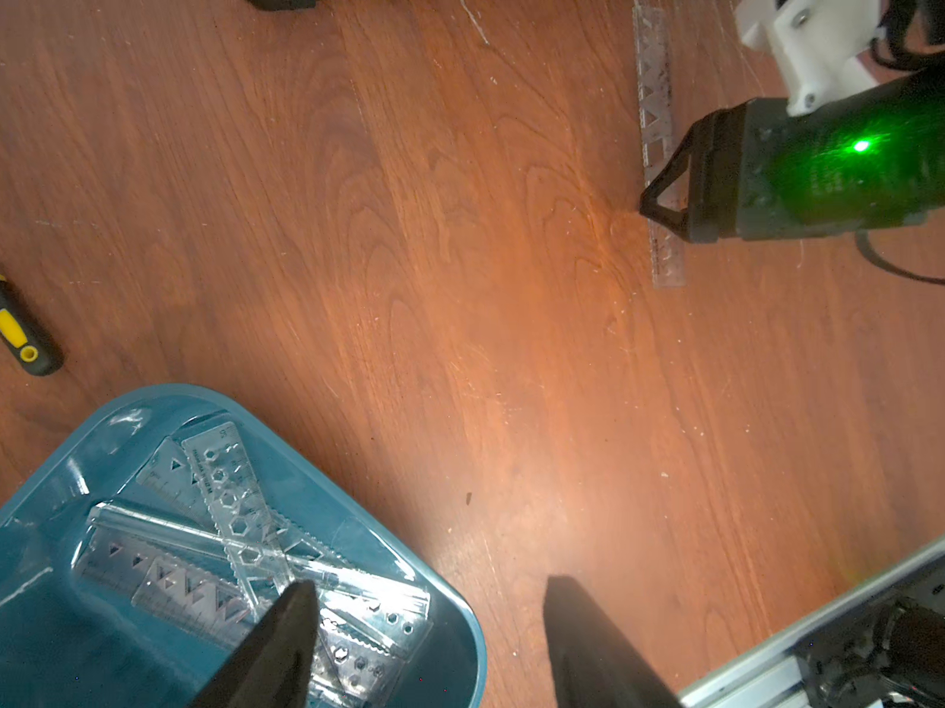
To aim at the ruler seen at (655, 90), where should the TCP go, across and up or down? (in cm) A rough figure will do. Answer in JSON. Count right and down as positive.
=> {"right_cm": 18, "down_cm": -13}
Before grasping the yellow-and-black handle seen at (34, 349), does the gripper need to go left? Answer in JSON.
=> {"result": true}
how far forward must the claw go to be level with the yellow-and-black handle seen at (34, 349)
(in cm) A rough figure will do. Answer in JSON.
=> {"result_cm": 14}
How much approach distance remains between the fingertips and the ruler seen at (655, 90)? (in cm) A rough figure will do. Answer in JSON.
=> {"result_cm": 32}
